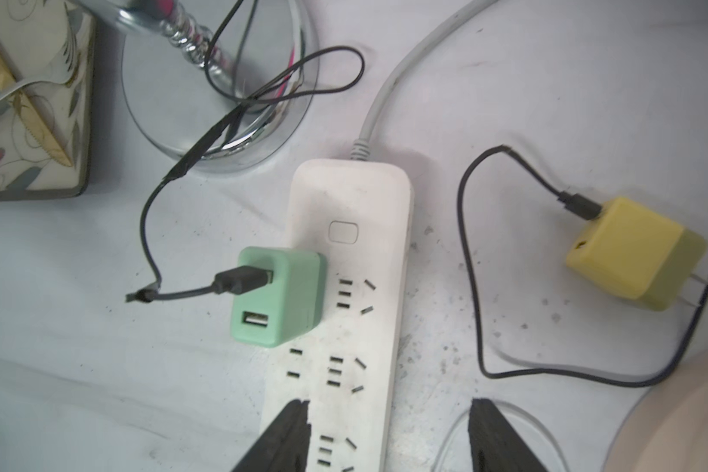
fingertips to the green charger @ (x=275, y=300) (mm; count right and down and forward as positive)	[-53, -13, +41]
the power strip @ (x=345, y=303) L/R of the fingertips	left
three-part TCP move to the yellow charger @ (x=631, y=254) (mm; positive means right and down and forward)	[+118, -21, +67]
